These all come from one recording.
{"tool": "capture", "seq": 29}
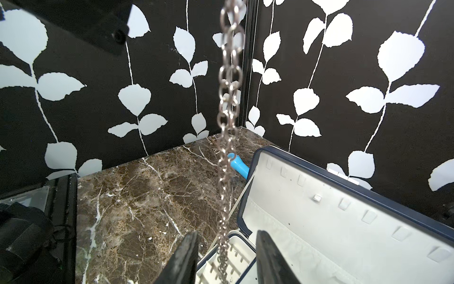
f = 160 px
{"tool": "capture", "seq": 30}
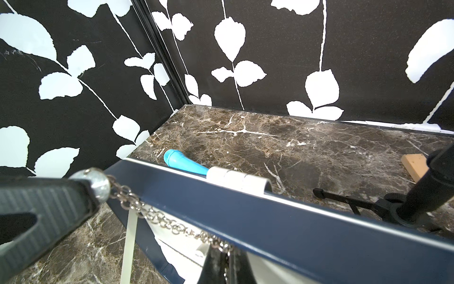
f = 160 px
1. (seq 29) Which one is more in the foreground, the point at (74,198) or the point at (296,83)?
The point at (74,198).
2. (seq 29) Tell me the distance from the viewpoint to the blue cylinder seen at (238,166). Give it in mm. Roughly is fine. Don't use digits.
Five hundred twenty-six millimetres.
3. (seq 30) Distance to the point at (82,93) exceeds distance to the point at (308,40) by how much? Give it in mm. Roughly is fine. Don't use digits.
One hundred twenty-four millimetres.
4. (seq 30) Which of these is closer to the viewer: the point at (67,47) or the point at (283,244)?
The point at (283,244).
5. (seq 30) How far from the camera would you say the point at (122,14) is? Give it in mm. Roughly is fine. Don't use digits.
Four hundred ninety-four millimetres.
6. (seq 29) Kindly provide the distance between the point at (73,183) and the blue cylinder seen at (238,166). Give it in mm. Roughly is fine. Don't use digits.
Five hundred eight millimetres.
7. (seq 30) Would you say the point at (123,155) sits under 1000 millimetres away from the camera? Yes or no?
Yes.
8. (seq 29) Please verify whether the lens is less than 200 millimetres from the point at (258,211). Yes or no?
No.
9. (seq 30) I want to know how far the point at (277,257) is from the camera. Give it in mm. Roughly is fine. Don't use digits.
Sixty-one millimetres.
